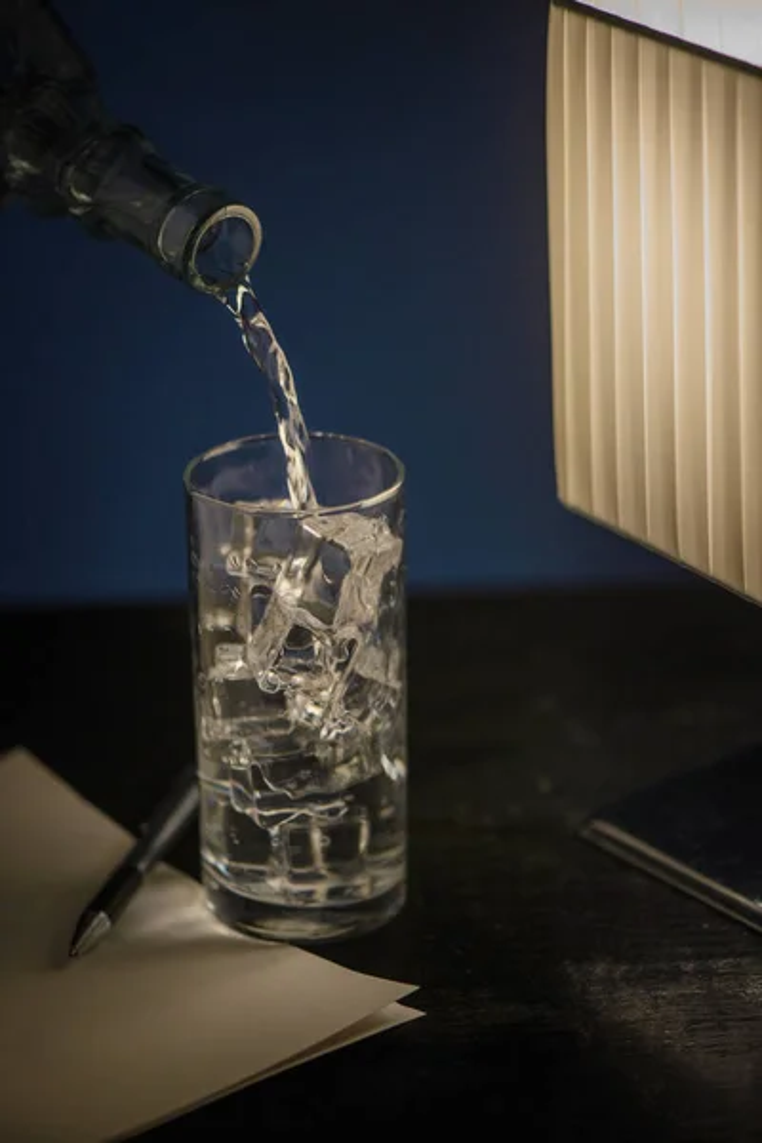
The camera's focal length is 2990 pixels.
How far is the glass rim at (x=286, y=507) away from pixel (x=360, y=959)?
13.2 centimeters

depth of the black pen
89.0 centimeters

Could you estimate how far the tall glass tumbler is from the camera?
84.8 centimeters

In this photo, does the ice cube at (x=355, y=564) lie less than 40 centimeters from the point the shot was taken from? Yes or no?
No

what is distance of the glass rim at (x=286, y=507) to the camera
85.0 centimeters

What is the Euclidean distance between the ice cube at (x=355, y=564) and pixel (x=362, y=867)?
9.2 centimeters

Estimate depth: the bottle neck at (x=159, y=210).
85.6 centimeters

